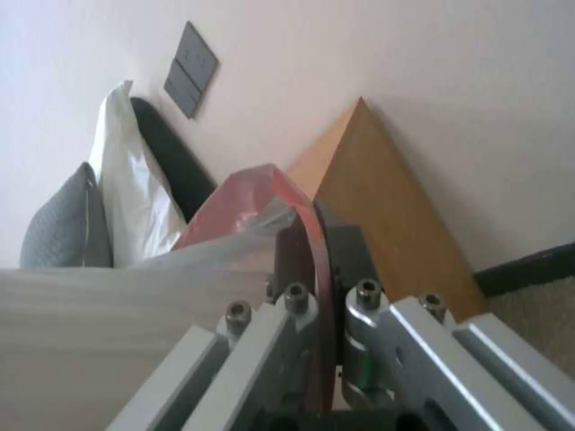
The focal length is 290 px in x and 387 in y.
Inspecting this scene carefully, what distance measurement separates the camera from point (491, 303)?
2.047 ft

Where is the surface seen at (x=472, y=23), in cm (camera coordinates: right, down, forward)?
(27.6, -21.4, 42.9)

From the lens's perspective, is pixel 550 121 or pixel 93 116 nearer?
pixel 550 121

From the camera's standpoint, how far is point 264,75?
2.031 feet

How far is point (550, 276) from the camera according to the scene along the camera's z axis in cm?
55.6

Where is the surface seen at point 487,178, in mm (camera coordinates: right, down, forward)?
(368, -49, 530)

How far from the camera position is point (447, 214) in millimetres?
598

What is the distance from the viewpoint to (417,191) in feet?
1.87

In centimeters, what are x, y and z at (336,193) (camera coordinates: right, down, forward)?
(7.1, -2.3, 41.8)

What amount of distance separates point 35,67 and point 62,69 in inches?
5.54

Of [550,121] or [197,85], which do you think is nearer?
[550,121]

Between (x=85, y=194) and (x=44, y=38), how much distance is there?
0.45 m

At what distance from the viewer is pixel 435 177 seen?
22.49 inches

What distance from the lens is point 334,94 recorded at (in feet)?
1.88

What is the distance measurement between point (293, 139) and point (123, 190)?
1.527 feet

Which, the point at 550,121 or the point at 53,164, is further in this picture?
the point at 53,164

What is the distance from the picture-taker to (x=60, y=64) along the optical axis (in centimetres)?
88.9

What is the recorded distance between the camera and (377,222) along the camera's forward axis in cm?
45.8

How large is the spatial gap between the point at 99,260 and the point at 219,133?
0.38 m

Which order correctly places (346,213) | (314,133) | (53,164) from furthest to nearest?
(53,164)
(314,133)
(346,213)

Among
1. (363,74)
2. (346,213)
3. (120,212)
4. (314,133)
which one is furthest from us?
(120,212)

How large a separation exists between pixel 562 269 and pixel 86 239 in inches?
40.08

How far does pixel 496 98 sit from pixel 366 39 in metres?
0.22
